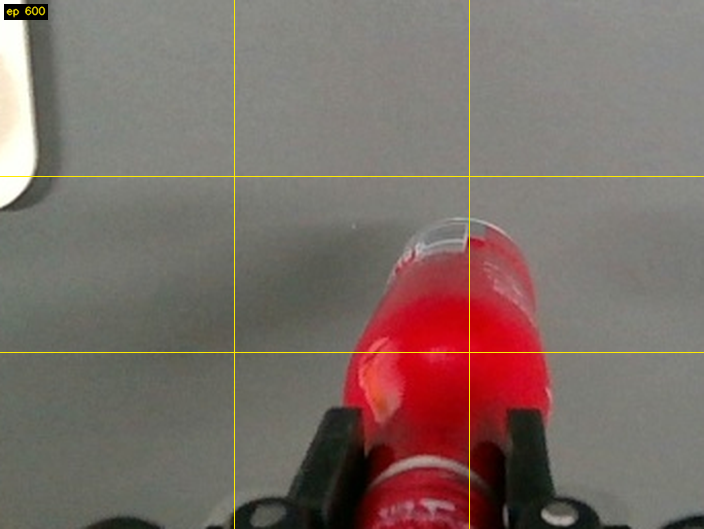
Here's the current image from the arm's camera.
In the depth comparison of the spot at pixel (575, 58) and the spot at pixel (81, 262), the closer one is the spot at pixel (575, 58).
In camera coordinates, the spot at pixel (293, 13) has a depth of 424 mm.
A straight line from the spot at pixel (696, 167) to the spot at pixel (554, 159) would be 83 mm long.
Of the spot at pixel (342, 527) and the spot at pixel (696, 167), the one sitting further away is the spot at pixel (696, 167).
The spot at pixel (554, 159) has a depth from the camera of 435 mm.
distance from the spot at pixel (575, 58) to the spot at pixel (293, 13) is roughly 155 mm
